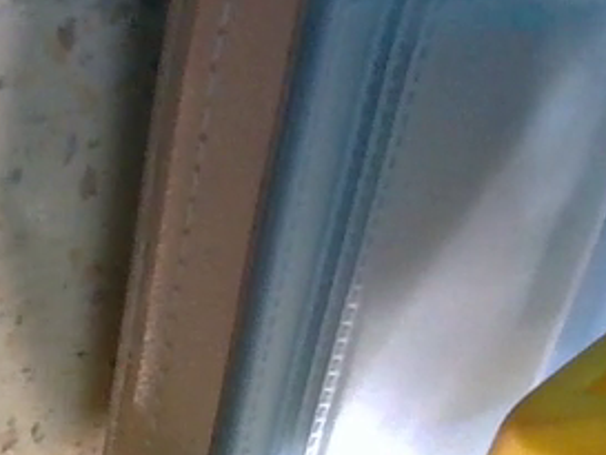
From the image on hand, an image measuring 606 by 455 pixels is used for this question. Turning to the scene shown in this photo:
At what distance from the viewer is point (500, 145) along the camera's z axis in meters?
0.097

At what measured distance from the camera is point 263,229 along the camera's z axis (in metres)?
0.078

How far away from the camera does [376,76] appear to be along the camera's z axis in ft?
0.253

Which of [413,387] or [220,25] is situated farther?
[413,387]

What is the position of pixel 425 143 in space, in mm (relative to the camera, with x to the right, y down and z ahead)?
(12, -8, 87)

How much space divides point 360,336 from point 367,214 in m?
0.016

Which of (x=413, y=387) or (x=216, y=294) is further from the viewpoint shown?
(x=413, y=387)

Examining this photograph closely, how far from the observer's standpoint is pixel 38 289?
0.073 meters

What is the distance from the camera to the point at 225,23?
65 millimetres

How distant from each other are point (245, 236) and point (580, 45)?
4.6cm

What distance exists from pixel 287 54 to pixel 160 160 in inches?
0.54

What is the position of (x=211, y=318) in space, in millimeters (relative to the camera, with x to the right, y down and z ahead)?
(-9, 8, 80)

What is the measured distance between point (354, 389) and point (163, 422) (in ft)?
0.083

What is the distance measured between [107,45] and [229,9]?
0.40 inches

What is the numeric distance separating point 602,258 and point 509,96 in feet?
0.168

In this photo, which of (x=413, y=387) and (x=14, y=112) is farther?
(x=413, y=387)

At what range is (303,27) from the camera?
0.231ft

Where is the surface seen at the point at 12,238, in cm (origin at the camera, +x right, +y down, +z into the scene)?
(-2.4, 0.1, 6.8)

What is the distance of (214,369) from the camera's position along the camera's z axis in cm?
8.4

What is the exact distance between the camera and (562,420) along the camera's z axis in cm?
10.8

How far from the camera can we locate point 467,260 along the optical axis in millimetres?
104
